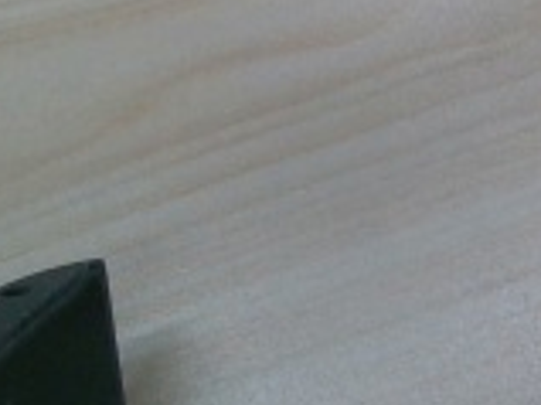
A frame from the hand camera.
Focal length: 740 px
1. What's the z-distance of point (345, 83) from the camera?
14.8cm
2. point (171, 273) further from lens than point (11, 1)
nope
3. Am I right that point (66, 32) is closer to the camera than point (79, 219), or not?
nope
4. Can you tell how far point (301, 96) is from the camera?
14.8cm
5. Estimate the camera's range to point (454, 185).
13.4cm
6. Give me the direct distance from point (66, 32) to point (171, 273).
6.1cm
